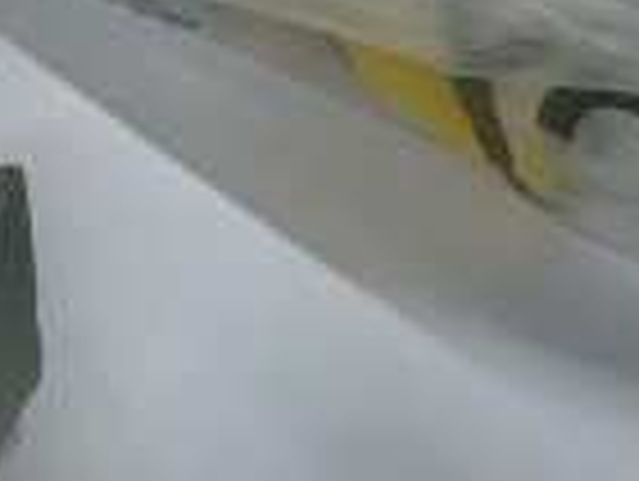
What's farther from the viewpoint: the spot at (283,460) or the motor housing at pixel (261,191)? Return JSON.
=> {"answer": null}
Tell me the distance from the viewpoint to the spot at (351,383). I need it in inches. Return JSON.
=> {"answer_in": 6.6}
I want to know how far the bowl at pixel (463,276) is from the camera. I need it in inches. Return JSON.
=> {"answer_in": null}
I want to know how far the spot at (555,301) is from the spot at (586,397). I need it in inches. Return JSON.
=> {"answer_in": 0.7}
